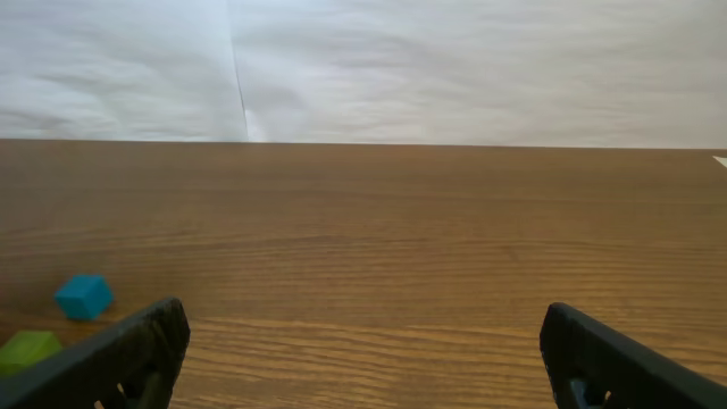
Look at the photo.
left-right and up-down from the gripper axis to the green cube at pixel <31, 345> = Left by 23.9 cm; down by 13.8 cm
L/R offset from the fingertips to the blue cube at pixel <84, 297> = Left by 23.7 cm
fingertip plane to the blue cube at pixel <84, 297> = 16.1 cm
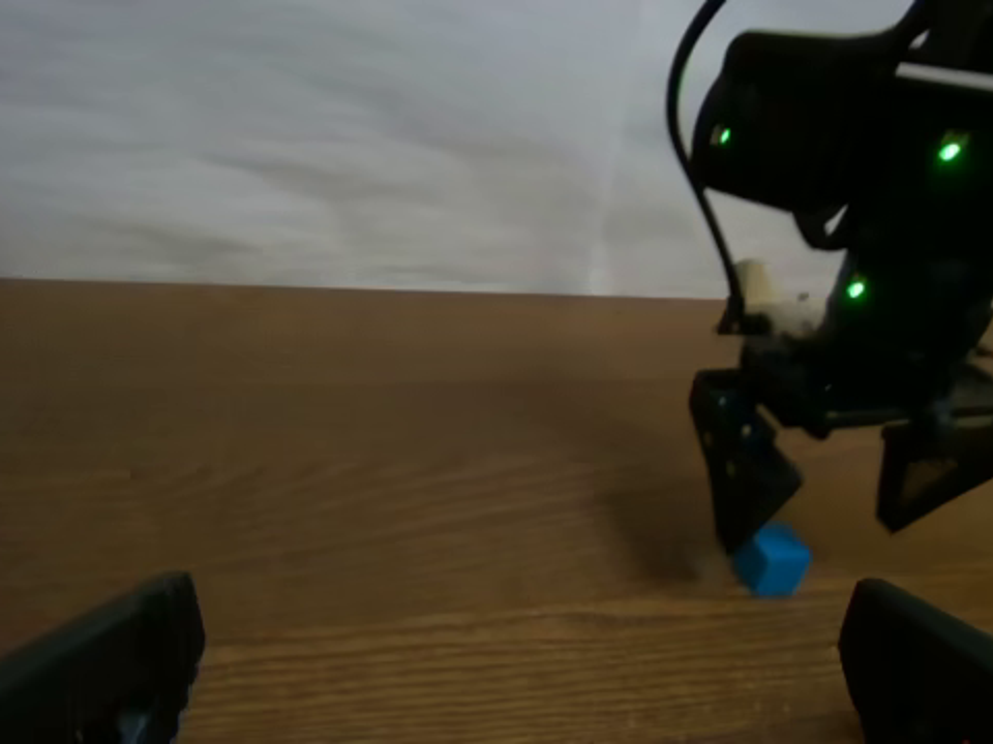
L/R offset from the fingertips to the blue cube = Right by 12.0 cm
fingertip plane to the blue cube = 20.0 cm
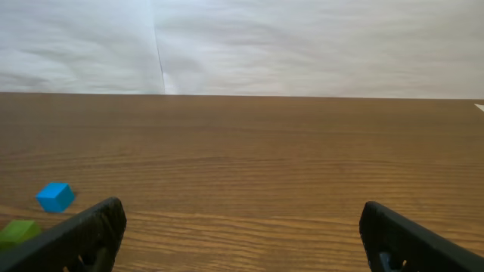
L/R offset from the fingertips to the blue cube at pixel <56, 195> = Left by 23.8 cm
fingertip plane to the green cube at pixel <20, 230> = 11.0 cm
